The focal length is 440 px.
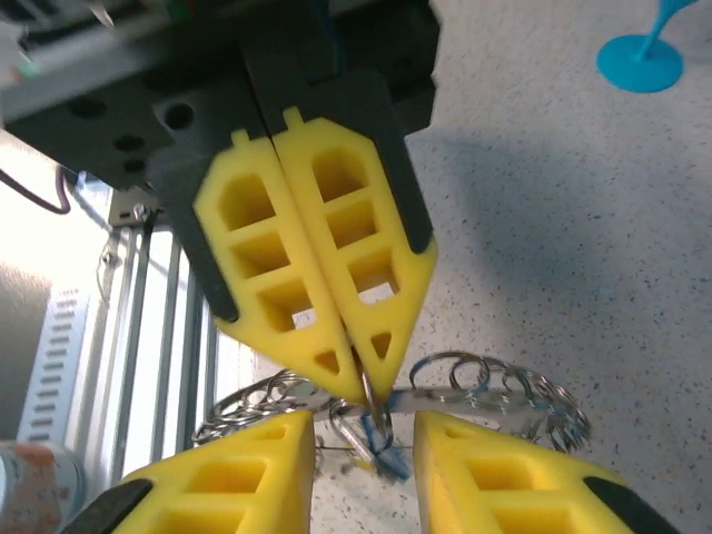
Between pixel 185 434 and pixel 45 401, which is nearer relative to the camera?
pixel 185 434

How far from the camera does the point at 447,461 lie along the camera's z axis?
0.224ft

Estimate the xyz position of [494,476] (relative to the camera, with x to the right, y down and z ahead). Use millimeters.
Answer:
(23, 34, 72)

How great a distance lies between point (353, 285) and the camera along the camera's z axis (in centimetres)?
9.4

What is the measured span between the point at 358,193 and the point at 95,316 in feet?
1.169

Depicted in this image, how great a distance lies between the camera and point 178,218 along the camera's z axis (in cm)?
9.0

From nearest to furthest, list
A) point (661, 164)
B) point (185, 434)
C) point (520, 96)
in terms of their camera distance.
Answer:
point (185, 434)
point (661, 164)
point (520, 96)

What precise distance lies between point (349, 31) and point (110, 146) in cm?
6.6

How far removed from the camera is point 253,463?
71 millimetres

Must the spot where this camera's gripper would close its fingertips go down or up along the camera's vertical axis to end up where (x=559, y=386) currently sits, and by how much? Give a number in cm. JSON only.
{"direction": "down", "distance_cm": 4.5}

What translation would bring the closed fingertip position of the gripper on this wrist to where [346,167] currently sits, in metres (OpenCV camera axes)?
(-0.004, -0.057, 0.002)

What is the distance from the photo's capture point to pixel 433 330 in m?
0.326

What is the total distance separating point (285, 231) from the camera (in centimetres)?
9.1

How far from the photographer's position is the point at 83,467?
312mm

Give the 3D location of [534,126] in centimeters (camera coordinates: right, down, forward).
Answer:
(16.1, -13.2, 39.3)

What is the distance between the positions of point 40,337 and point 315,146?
38.5cm

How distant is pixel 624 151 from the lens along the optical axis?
0.370 meters

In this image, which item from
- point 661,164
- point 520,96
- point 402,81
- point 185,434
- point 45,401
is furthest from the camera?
point 520,96

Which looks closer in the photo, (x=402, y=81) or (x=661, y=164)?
(x=402, y=81)

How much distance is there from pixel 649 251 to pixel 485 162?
0.147 meters

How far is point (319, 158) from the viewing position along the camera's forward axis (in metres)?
0.091

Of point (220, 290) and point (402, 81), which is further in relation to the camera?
point (402, 81)

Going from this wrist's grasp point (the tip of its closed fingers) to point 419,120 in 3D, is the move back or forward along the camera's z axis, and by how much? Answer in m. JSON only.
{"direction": "forward", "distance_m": 0.051}

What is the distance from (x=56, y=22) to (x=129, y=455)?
0.304m

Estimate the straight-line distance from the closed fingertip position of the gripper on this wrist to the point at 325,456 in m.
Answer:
0.226

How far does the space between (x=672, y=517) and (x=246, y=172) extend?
321 millimetres

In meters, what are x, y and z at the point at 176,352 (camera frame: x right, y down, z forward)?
(-0.144, 0.064, 0.344)
